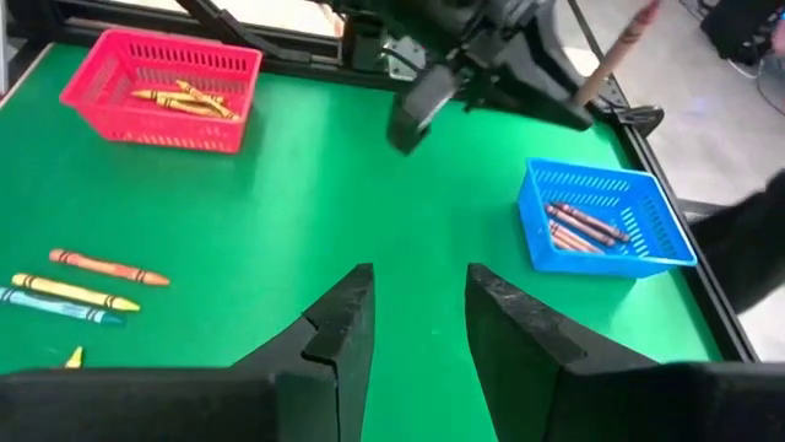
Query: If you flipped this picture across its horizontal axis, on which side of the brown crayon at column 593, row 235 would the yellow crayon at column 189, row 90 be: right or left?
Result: left
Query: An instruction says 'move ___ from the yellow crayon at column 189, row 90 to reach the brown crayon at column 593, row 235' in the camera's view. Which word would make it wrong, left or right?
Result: left
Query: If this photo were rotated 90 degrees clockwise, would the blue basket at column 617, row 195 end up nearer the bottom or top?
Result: bottom
